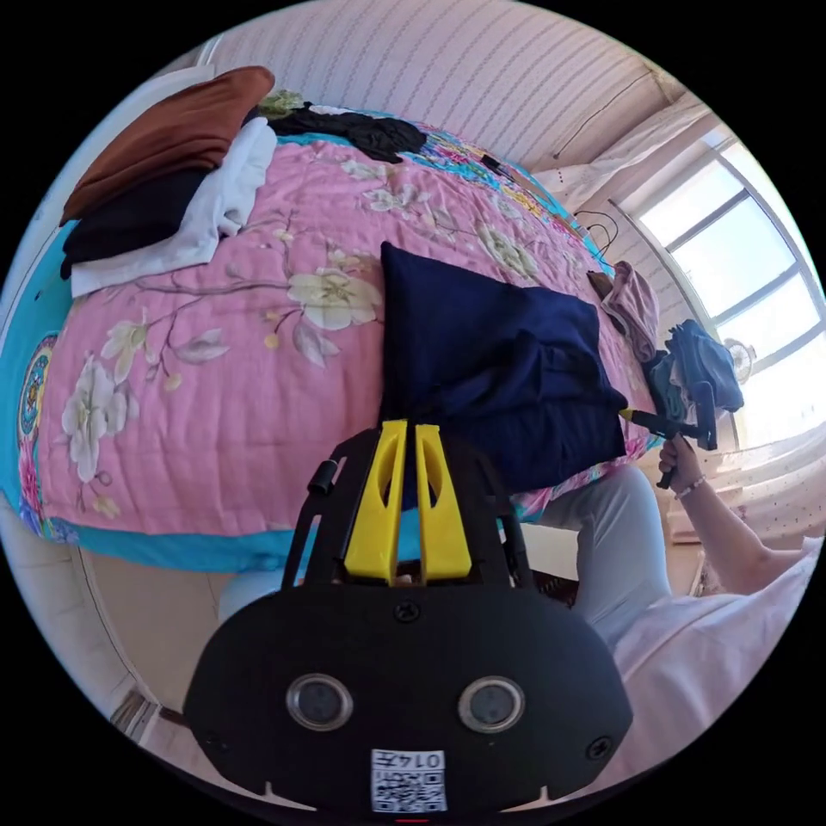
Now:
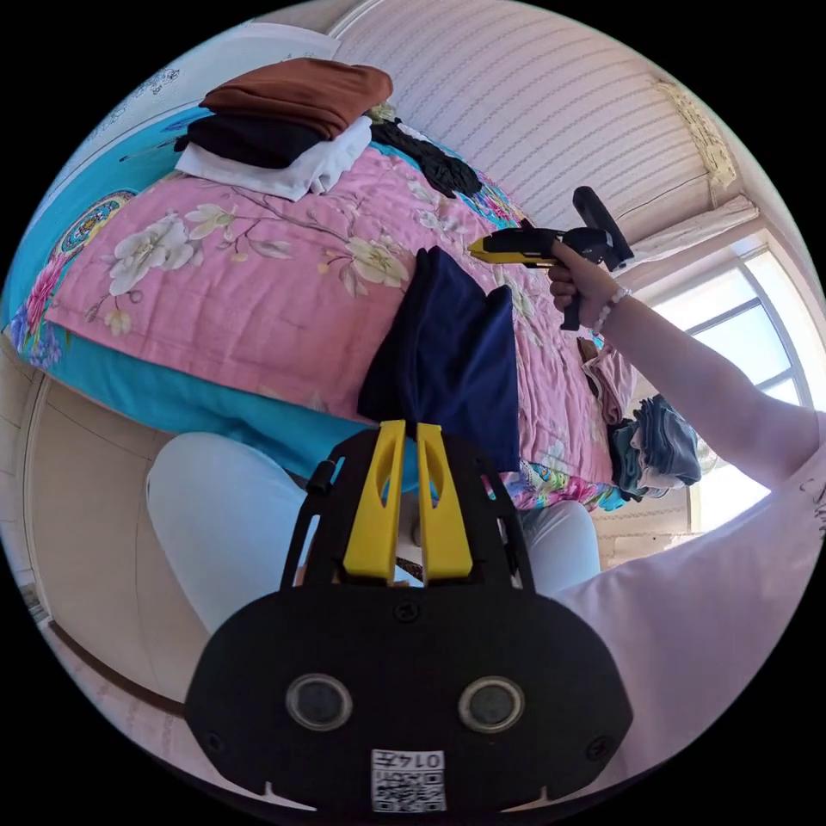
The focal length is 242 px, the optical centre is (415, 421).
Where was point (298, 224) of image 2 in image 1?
[221, 294]
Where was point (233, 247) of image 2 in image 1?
[161, 370]
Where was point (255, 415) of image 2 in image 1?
[279, 549]
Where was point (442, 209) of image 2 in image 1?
[393, 180]
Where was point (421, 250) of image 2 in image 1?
[384, 246]
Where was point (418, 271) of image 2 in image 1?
[388, 283]
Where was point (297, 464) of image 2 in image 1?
hidden
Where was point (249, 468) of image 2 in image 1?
hidden
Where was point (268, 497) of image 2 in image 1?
hidden
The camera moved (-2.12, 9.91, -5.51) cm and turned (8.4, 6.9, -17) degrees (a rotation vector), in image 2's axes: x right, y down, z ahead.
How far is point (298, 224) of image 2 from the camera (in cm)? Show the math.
Same point in image 1: (221, 294)
Lens distortion: too large to triangulate
Depth ~ 23.0 cm
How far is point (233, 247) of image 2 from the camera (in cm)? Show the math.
Same point in image 1: (161, 370)
Lens distortion: too large to triangulate
Depth ~ 17.9 cm
